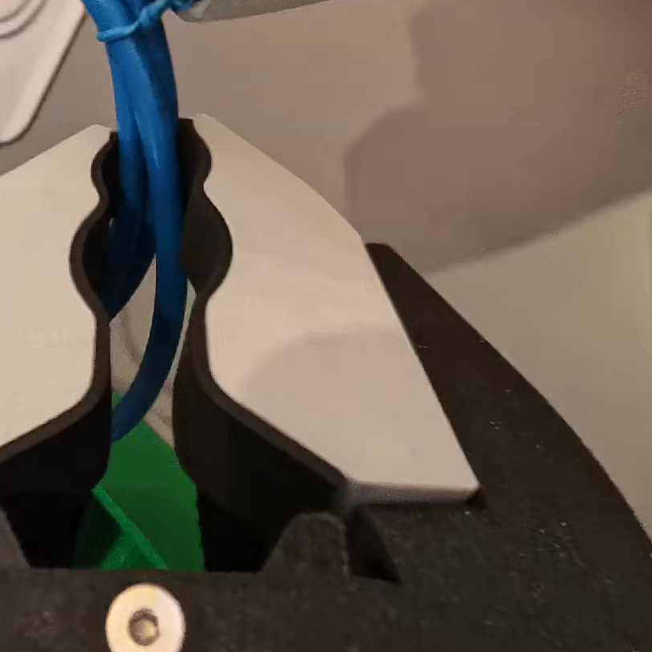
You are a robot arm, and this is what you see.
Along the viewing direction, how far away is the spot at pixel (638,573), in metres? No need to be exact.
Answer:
It's about 0.07 m away.
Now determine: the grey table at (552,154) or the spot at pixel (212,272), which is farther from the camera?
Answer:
The more distant is the grey table at (552,154).
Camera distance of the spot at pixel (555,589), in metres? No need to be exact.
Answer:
I'd say 0.07 m.
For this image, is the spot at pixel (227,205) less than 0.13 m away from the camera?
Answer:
Yes
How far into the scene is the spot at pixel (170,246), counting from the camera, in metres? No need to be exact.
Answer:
I'd say 0.11 m.
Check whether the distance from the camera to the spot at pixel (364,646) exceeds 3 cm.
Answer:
Yes
